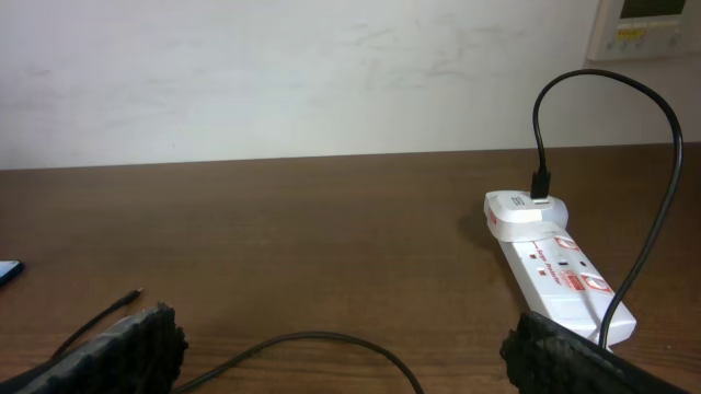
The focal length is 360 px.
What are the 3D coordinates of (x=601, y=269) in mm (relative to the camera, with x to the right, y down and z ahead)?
(252, 73, 349)

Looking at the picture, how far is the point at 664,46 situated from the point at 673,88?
8.1cm

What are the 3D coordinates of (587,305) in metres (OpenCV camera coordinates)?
(0.189, 0.087, 0.277)

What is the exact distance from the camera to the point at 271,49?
0.552 meters

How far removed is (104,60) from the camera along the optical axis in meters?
0.571

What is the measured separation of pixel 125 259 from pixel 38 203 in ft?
0.891

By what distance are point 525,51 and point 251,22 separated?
0.417 meters

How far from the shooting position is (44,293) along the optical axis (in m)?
0.367

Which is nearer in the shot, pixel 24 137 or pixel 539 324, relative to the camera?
pixel 539 324

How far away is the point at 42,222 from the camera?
1.623 ft

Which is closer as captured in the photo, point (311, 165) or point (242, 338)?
point (242, 338)

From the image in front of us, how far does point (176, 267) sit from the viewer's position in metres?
0.391

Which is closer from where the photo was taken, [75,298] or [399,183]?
[75,298]

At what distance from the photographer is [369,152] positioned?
631mm

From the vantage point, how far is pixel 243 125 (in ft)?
2.019

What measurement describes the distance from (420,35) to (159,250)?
466 mm

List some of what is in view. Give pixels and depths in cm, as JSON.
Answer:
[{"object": "white adapter", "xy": [526, 208], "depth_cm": 34.4}]

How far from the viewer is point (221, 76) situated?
1.889 feet
